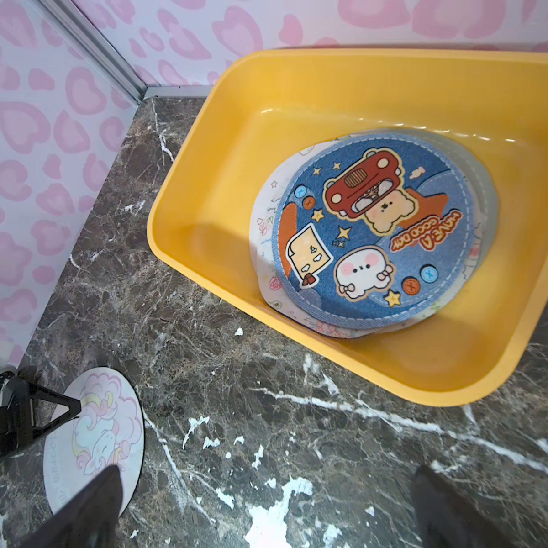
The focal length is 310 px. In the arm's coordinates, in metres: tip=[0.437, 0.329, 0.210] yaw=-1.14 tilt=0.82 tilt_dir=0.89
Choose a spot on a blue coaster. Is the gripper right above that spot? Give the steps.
Blue coaster: pixel (374, 228)
Spot straight below the gripper: (369, 393)
Gap right in the picture ≈ 0.017 m
Gap up in the picture ≈ 0.135 m
Picture right, in the arm's axes = (cos(yaw), sin(yaw)) = (cos(-1.14), sin(-1.14)) = (0.418, -0.909)
Picture up, in the arm's axes = (-sin(yaw), cos(yaw)) = (0.909, 0.418)
Move = gap right * picture right + gap up * picture up = 0.017 * (0.418, -0.909) + 0.135 * (0.909, 0.418) = (0.130, 0.041) m
Goal = tip + move = (0.437, 0.329) + (0.130, 0.041) = (0.567, 0.370) m
Distance to move = sqrt(0.130^2 + 0.041^2) = 0.136 m
Lined up (within 0.02 m)? 0.136 >= 0.02, so no
